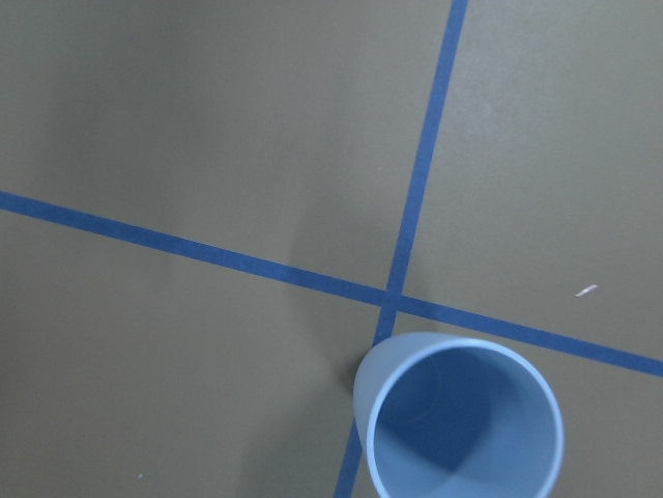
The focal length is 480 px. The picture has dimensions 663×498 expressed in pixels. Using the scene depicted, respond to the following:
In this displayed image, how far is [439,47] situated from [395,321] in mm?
182

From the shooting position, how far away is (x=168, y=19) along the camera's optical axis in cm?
30.3

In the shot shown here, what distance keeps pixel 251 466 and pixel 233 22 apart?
0.907 feet

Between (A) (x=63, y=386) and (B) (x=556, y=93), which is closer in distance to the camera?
(A) (x=63, y=386)

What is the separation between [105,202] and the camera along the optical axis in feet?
0.962

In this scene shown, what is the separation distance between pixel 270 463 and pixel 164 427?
0.068m

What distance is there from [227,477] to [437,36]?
1.016 ft

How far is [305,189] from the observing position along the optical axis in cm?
30.5

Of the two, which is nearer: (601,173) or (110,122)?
(110,122)

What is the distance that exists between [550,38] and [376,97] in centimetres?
12.8

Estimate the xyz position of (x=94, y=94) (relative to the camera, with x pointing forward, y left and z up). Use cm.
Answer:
(29.6, 14.6, 9.7)

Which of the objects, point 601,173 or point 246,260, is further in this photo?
point 601,173

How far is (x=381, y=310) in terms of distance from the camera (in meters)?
0.305

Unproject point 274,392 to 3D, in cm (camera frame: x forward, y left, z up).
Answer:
(29.6, 3.6, -8.6)

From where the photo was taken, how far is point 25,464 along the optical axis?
280 millimetres

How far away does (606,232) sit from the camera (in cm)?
32.2

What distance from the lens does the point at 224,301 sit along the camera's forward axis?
0.296 metres

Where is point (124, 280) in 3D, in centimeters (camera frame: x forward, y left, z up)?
(29.1, 12.5, -1.7)

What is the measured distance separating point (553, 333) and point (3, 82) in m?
0.379

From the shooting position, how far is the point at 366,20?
31.5 cm

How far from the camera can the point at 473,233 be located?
314 millimetres
